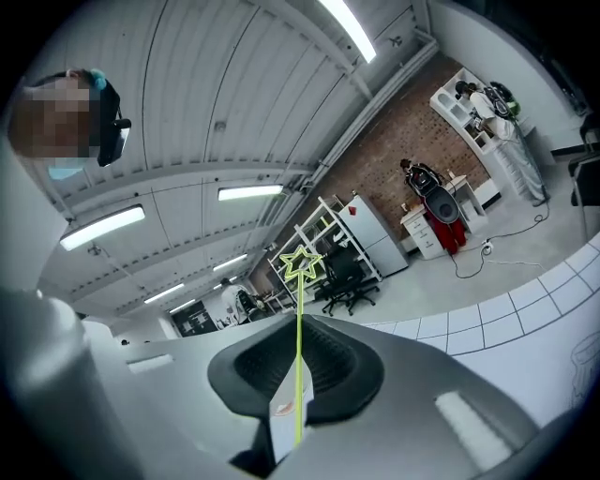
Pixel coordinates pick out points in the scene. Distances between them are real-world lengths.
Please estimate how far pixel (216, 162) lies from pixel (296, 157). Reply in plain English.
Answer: My estimate is 1.55 m.
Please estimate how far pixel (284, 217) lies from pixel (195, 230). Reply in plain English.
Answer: My estimate is 2.35 m.
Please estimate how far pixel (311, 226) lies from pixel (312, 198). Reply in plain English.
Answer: My estimate is 0.72 m.
